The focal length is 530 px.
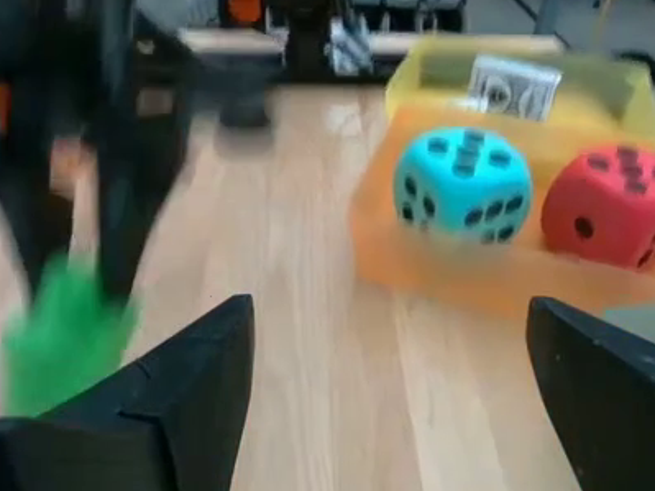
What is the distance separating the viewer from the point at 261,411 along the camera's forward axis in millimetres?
318

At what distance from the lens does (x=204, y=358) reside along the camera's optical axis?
7.8cm

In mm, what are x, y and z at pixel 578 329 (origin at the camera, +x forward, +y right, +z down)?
(87, 42, 14)

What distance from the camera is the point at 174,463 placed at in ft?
0.22

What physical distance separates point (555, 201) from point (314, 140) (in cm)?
25.6

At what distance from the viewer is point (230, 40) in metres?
0.73

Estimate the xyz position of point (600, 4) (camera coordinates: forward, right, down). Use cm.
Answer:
(344.3, 183.0, -162.0)

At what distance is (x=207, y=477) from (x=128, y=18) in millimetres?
204

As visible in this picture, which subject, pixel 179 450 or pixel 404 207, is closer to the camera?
pixel 179 450

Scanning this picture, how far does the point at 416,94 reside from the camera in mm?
613

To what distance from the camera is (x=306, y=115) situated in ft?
1.96

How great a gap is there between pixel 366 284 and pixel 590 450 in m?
0.31

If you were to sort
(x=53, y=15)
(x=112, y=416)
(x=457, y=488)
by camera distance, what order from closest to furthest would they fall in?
(x=112, y=416) < (x=53, y=15) < (x=457, y=488)

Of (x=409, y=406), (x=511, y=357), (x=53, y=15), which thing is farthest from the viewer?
(x=511, y=357)

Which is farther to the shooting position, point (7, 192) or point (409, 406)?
point (409, 406)

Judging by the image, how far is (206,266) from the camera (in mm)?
410

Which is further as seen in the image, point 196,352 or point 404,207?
point 404,207

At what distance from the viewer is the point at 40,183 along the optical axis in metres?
0.24

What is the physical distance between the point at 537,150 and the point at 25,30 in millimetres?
411

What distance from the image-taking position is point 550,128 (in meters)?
0.46

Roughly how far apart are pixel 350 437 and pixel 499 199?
0.19 metres

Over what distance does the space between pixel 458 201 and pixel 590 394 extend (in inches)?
11.46

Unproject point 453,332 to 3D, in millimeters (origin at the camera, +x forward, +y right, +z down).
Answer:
(364, 87, 59)
